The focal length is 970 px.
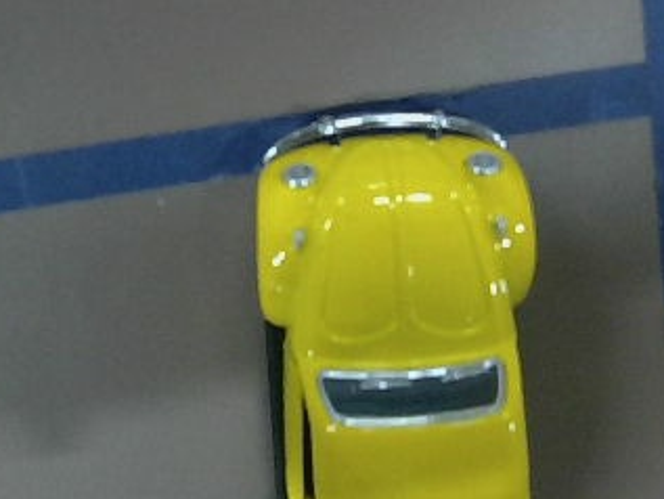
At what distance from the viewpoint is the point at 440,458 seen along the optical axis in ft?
0.52

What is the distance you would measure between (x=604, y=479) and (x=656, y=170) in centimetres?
6.1

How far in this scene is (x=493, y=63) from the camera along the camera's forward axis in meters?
0.18

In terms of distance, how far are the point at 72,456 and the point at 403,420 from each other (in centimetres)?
6.7

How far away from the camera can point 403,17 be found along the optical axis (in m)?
0.17

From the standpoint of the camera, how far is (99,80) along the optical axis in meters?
0.17

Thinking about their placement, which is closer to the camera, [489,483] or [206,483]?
[489,483]

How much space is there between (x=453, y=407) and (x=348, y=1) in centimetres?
7.3

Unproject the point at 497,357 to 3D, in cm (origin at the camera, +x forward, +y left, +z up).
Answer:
(15.9, -2.7, -1.7)

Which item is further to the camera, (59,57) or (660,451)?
(660,451)

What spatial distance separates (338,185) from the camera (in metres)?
0.16

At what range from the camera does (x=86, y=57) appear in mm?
169

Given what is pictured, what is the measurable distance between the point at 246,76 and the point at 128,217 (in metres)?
0.03

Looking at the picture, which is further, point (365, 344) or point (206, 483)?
point (206, 483)

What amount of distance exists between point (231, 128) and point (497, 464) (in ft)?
0.24

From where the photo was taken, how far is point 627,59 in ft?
0.58

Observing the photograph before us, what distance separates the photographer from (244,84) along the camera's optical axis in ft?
0.56

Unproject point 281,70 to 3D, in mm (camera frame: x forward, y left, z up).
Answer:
(173, 9, 32)

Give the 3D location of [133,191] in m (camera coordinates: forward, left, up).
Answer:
(0.174, 0.036, 0.010)

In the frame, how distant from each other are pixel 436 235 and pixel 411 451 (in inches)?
1.38

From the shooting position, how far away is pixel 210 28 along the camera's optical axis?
170 mm
